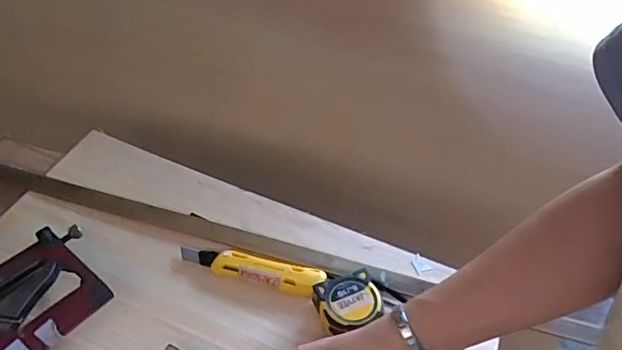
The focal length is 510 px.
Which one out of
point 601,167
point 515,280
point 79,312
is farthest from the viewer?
point 601,167

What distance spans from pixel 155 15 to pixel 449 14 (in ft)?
2.227

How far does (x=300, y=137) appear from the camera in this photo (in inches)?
53.75

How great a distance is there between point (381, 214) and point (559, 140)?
17.14 inches

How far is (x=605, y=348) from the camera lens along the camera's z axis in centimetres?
35.5

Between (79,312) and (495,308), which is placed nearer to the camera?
(495,308)

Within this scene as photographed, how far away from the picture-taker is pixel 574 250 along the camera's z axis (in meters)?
0.370

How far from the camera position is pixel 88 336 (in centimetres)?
52.1

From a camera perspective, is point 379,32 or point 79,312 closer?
point 79,312

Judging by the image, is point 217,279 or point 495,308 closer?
point 495,308

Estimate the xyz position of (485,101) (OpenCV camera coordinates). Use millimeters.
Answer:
(392, -166, 1137)

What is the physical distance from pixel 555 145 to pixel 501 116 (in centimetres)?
13.8

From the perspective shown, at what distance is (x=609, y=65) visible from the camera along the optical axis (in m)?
0.352

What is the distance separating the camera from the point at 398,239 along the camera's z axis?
1.236 m

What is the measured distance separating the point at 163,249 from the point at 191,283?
58 millimetres

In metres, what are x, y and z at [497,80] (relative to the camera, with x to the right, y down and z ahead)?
(0.412, -0.210, 1.118)

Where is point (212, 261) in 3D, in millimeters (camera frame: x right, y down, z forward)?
(-115, 101, 591)

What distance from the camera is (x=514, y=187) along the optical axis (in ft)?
3.874

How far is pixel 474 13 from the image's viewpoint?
1.164 m

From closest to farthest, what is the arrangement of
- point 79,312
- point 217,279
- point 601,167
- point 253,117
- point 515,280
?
1. point 515,280
2. point 79,312
3. point 217,279
4. point 601,167
5. point 253,117

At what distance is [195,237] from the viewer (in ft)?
1.997

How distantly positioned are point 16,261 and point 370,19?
0.867m

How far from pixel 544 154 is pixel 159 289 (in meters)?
0.927
